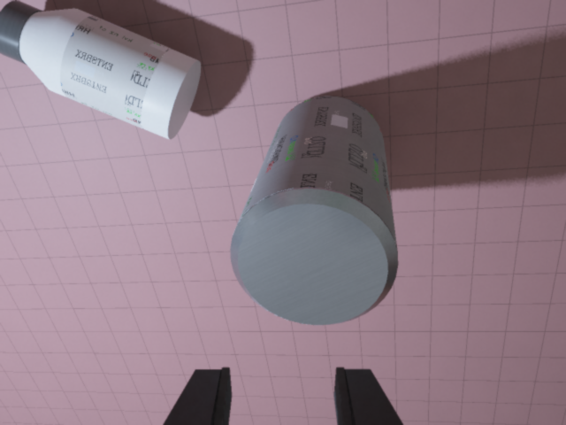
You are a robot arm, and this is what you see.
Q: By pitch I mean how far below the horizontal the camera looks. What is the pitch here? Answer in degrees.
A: 58 degrees
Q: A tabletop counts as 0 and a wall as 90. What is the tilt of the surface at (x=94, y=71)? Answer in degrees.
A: 14 degrees
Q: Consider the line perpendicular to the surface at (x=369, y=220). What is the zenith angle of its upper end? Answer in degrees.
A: 44 degrees
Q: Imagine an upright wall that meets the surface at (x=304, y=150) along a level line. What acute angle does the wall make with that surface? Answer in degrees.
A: 0 degrees
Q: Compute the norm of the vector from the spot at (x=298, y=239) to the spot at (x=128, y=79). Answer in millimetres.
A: 128 mm
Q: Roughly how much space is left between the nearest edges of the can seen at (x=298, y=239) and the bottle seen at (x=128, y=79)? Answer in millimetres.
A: 53 mm
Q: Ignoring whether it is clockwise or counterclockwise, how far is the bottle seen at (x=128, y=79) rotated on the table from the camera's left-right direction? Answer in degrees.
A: 21 degrees
